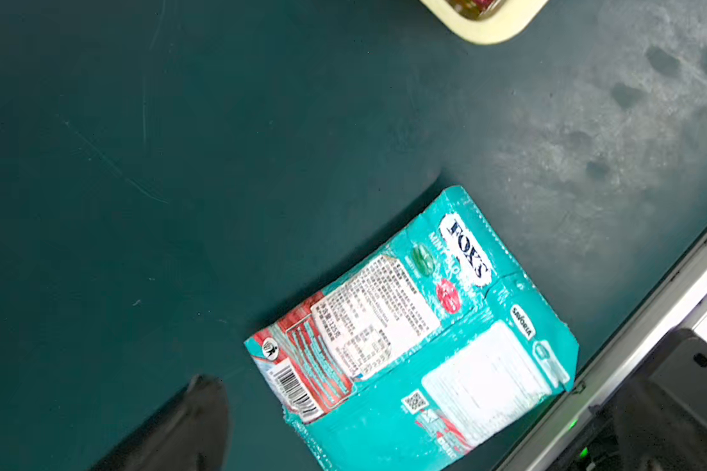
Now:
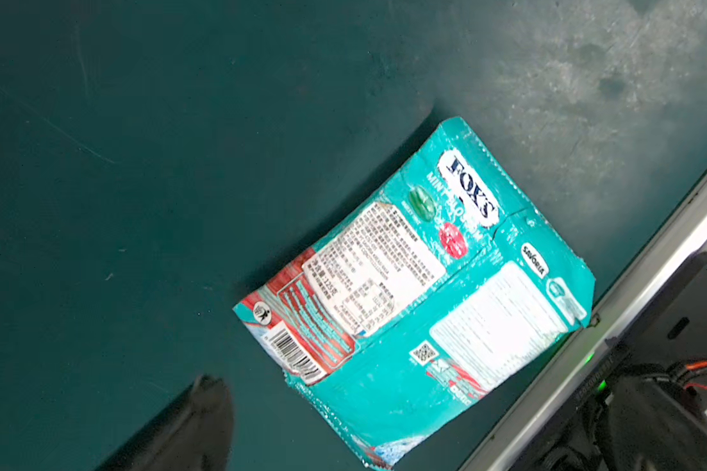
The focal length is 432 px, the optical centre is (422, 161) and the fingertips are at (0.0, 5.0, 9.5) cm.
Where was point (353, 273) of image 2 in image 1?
[356, 319]
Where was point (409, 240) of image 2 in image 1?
[409, 292]
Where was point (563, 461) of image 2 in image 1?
out of view
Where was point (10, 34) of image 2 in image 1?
[89, 86]
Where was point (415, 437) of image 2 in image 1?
out of view
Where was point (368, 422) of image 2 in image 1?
[357, 467]
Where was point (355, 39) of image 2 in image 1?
[375, 112]
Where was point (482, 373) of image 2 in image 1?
[469, 427]
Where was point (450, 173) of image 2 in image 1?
[450, 235]
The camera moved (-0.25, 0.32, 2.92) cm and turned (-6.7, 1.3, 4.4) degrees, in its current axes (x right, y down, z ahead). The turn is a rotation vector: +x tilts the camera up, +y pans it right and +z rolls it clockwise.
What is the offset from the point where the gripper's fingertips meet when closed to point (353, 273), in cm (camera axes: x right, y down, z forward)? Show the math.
Same point in image 1: (356, 319)
Lens distortion: small
With the camera's turn undone = (356, 319) rotated by (6.7, -1.3, -4.4) degrees = (358, 269)
Shift in x = 358 − 353 = 5 px, too small to triangulate
Estimated depth ≈ 21.7 cm
Right of the camera ≈ -3.5 cm
Down from the camera ≈ 5.3 cm
From the fingertips = (right, down, depth) − fingertips = (-3.5, 5.3, 21.7) − (0.0, 5.0, 9.5) = (-3.5, 0.3, 12.2) cm
Is that point where the fingertips would close? no
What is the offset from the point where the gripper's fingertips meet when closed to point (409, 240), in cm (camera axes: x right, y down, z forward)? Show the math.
Same point in image 1: (409, 292)
Lens distortion: small
With the camera's turn undone = (409, 292) rotated by (6.7, -1.3, -4.4) degrees = (408, 240)
Shift in x = 408 − 409 = -1 px, too small to triangulate
Estimated depth ≈ 21.4 cm
Right of the camera ≈ -0.6 cm
Down from the camera ≈ 3.7 cm
From the fingertips = (right, down, depth) − fingertips = (-0.6, 3.7, 21.4) − (0.0, 5.0, 9.5) = (-0.6, -1.3, 11.9) cm
Is that point where the fingertips would close? no
